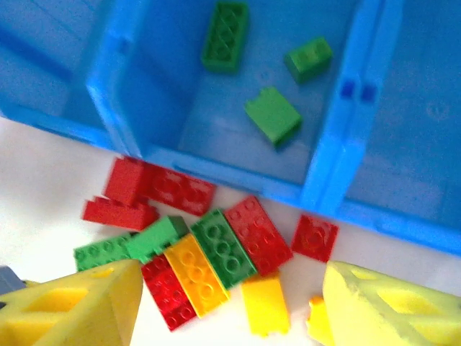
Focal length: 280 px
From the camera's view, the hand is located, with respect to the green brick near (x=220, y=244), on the right.
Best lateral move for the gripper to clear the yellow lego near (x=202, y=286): right.
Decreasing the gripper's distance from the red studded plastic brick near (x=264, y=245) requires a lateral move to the right.
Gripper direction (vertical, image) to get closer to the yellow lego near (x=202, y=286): down.
